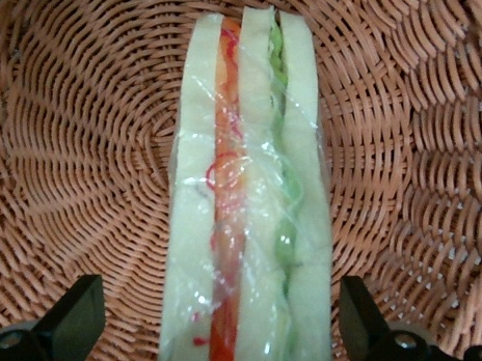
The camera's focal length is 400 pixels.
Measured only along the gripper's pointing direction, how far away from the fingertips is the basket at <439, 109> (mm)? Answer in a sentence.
The basket at <439, 109> lies ahead of the gripper tips, along the gripper axis, by 17 mm.
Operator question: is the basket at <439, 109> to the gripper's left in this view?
no
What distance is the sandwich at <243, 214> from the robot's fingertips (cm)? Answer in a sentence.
From the fingertips, the distance to the sandwich at <243, 214> comes to 5.6 cm.
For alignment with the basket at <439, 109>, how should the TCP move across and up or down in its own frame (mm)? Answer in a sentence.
In the tool frame, pointing the fingers straight at the basket at <439, 109> calls for a shift of 91 mm right and 70 mm up.
